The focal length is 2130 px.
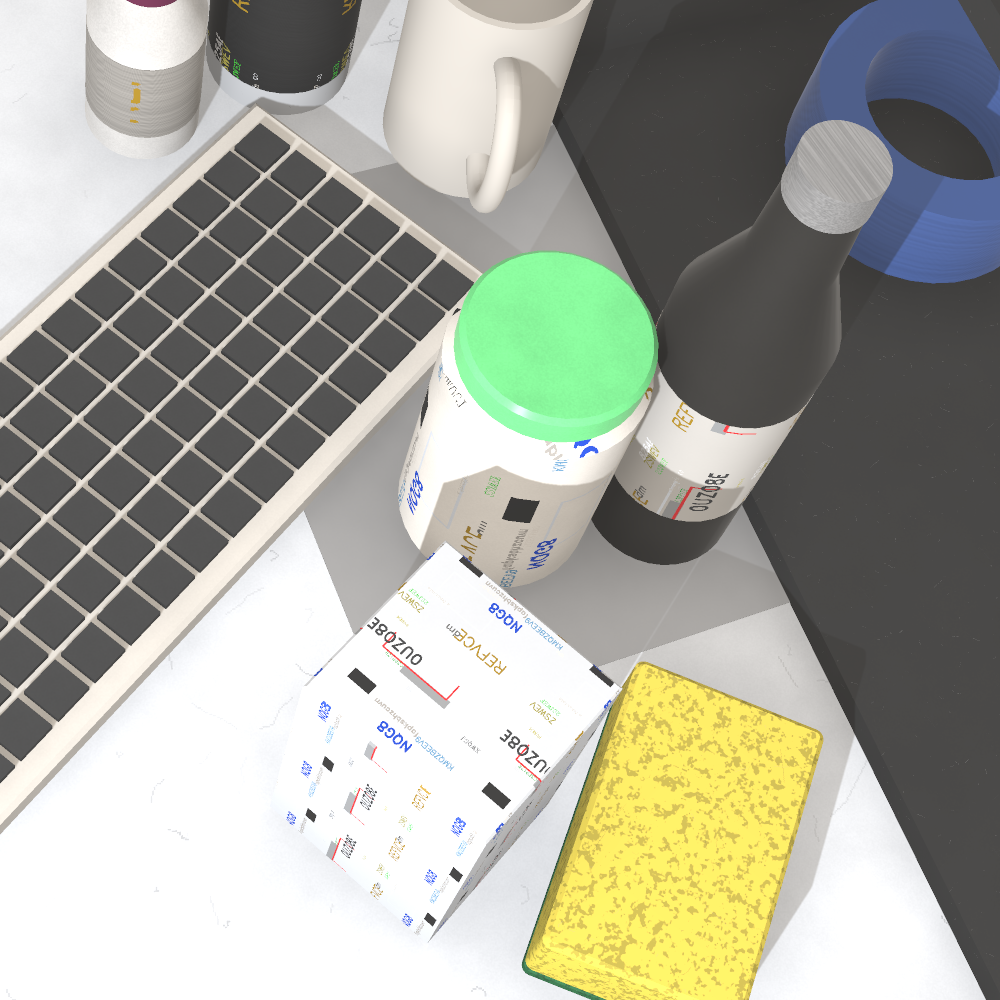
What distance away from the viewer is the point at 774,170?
2.987 feet

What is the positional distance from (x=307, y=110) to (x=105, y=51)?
10.6 cm

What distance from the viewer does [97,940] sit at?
72.9 cm

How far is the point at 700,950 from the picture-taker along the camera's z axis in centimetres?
72.4

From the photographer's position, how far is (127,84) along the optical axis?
826mm

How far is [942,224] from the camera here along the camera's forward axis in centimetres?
86.0

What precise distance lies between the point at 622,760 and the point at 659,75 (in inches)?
12.85

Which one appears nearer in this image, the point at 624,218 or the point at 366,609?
the point at 366,609

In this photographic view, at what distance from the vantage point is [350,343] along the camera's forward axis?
83.3cm

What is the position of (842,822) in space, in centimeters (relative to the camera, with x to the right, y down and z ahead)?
(12.8, 12.1, 79.8)

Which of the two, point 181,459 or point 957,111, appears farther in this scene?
point 957,111

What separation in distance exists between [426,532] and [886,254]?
23.9 centimetres

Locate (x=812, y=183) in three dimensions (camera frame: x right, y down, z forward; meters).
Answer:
(0.093, -0.094, 0.634)

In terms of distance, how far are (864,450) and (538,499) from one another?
179 mm

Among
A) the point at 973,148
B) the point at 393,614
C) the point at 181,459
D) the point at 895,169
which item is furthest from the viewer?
the point at 973,148

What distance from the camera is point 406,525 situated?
809 mm

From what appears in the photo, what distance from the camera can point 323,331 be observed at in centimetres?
83.0
